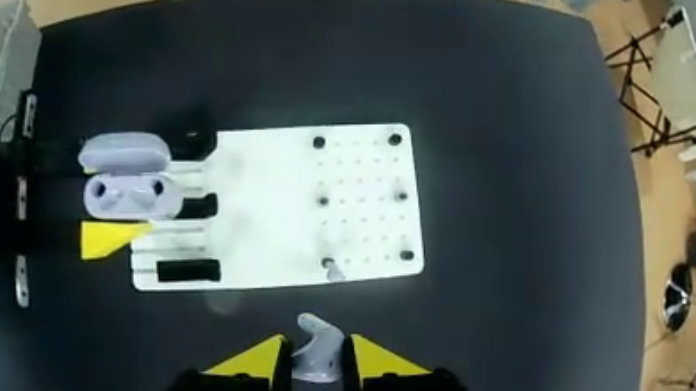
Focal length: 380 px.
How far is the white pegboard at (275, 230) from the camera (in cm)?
38.0
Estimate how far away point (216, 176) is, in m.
0.361
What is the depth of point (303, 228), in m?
0.365
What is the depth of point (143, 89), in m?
0.370
